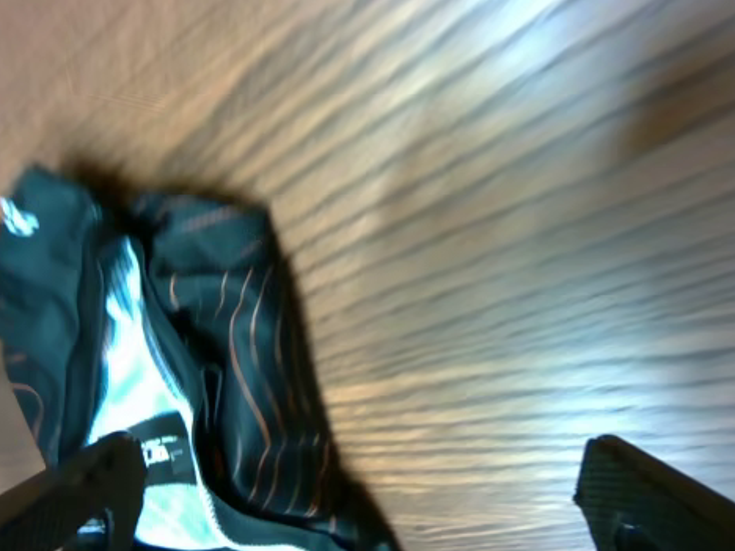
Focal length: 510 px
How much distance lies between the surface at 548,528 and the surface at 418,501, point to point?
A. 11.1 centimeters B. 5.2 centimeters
B.
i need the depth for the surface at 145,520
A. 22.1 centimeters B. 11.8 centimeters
A.
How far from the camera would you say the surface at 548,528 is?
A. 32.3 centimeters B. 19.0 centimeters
B.
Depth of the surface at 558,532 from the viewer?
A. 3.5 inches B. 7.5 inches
B.
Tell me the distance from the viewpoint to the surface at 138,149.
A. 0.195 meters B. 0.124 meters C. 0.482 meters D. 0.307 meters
A.
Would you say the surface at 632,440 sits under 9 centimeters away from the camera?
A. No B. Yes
A.
